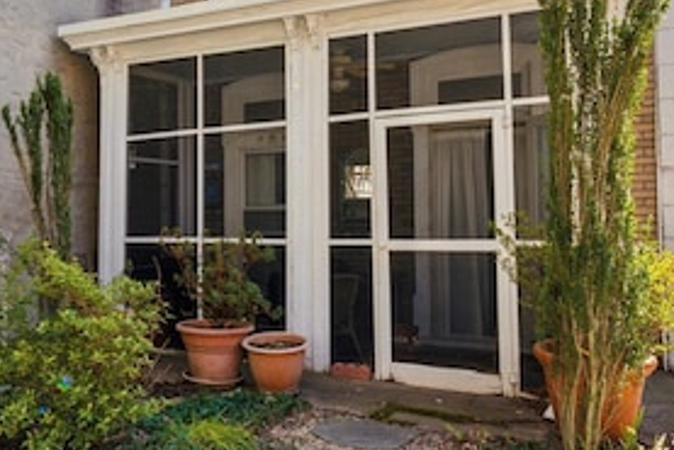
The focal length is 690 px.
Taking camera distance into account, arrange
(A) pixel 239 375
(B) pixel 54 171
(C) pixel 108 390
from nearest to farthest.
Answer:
(C) pixel 108 390 → (B) pixel 54 171 → (A) pixel 239 375

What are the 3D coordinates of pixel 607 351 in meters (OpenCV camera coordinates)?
(1.34, 0.66, 3.99)

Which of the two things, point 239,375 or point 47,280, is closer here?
point 47,280

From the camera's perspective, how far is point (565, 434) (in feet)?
13.4

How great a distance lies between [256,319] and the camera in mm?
6306

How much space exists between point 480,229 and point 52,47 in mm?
4455

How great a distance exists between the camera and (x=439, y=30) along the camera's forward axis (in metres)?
5.81

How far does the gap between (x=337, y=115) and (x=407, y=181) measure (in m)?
0.82

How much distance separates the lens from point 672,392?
5526mm

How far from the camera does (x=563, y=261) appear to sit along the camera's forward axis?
4.02 m

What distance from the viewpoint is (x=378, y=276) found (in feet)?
19.2

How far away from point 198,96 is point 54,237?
223 cm

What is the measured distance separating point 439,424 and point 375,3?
3209 millimetres

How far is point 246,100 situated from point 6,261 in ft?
9.07

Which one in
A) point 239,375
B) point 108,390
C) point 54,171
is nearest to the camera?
point 108,390

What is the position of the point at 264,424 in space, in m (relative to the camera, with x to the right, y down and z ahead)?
(-0.52, 1.34, 4.66)

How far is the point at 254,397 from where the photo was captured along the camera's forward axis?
5159 millimetres

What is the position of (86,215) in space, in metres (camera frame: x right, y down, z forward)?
(-2.65, -0.10, 6.89)

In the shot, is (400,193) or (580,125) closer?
(580,125)

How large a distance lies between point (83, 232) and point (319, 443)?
3783 millimetres

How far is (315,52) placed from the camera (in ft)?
19.8

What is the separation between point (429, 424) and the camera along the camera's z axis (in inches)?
192

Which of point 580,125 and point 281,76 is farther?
point 281,76
